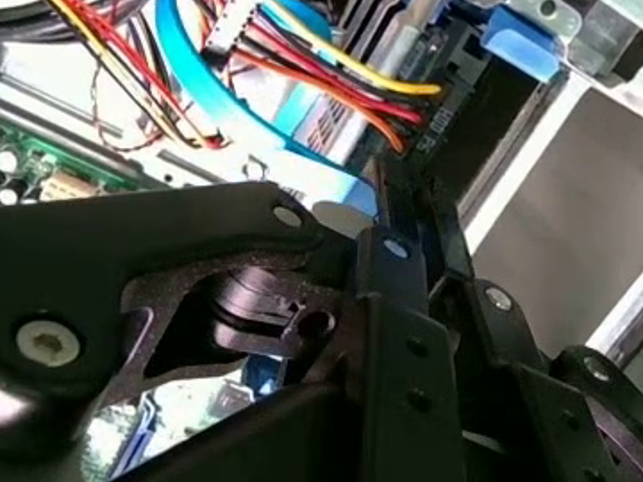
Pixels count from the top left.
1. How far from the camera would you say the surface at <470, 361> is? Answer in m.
The surface at <470, 361> sits 0.112 meters from the camera.
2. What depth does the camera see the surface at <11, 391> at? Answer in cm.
The camera is separated from the surface at <11, 391> by 6.6 centimeters.
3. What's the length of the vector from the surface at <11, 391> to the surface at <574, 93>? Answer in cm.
As the crow flies, the surface at <11, 391> to the surface at <574, 93> is 14.0 centimeters.
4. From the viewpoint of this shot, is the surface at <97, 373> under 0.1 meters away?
yes
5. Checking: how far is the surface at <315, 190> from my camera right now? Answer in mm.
In camera coordinates, the surface at <315, 190> has a depth of 155 millimeters.
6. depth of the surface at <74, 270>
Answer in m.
The z-distance from the camera to the surface at <74, 270> is 0.082 meters.
